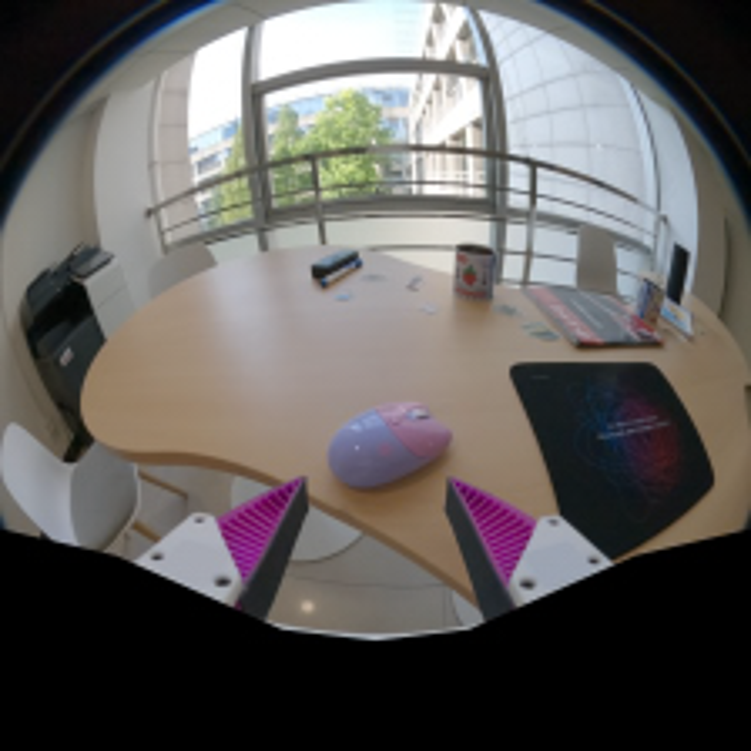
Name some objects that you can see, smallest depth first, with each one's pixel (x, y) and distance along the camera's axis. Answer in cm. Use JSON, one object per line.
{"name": "pink and purple computer mouse", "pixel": [383, 444], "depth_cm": 21.2}
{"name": "magazine", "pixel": [585, 316], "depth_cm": 41.1}
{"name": "mug", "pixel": [474, 266], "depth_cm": 43.2}
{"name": "white chair", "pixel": [186, 263], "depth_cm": 106.4}
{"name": "white chair", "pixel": [595, 263], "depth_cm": 115.2}

